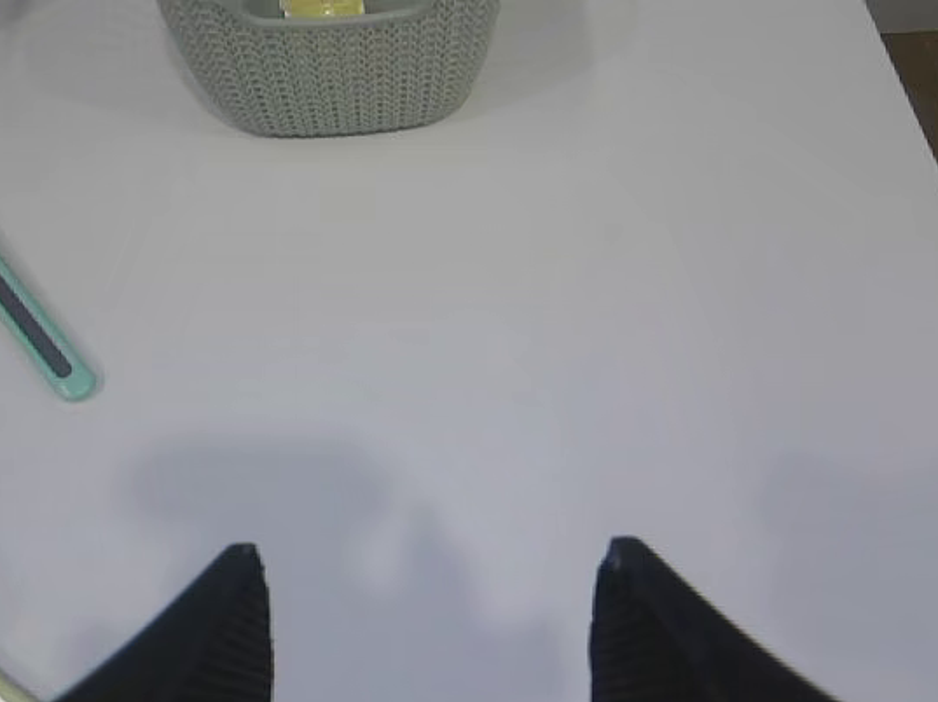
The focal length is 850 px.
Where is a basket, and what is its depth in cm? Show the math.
Position in the image: (390, 68)
Opposite edges: (191, 68), (479, 68)
Size in pixels = 479 − 191 = 288 px
Actual size ≈ 12.6 cm
Depth = focal length × actual size / size in pixels = 850 × 12.6 / 288 = 37.2 cm
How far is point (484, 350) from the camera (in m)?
0.356
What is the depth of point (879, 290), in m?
0.371
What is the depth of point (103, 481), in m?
0.328
